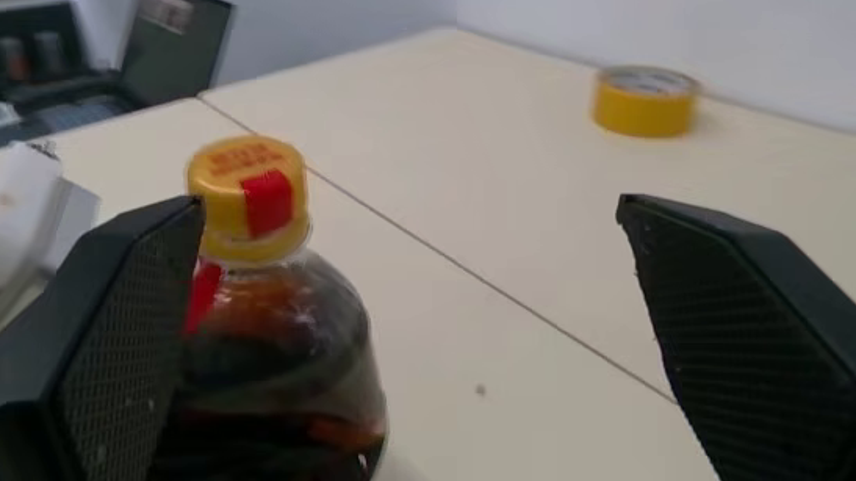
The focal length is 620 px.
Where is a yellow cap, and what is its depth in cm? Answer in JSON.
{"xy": [251, 185], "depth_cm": 13.1}
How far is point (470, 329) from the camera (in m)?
0.324
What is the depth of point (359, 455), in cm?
17.1
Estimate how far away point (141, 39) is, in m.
0.896
